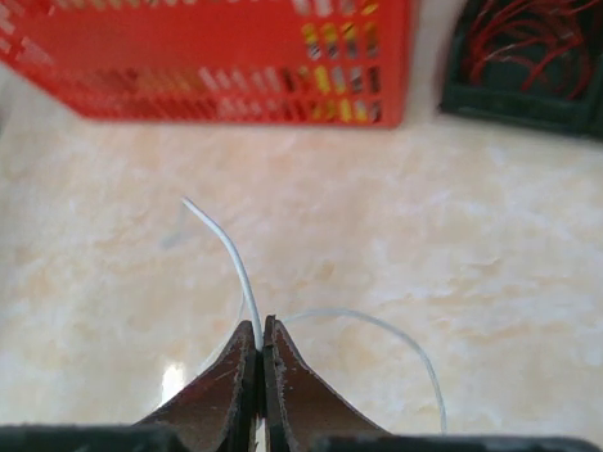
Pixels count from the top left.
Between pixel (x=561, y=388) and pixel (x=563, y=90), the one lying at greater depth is pixel (x=563, y=90).
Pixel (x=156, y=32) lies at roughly 40.2 cm from the camera.
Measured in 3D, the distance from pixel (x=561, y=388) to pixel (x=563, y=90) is 25.7 cm.
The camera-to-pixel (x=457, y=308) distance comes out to 42.2 cm.
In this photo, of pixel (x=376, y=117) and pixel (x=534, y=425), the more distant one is pixel (x=376, y=117).
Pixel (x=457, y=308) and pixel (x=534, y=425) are 10.4 cm apart.
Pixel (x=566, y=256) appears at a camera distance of 41.9 cm.
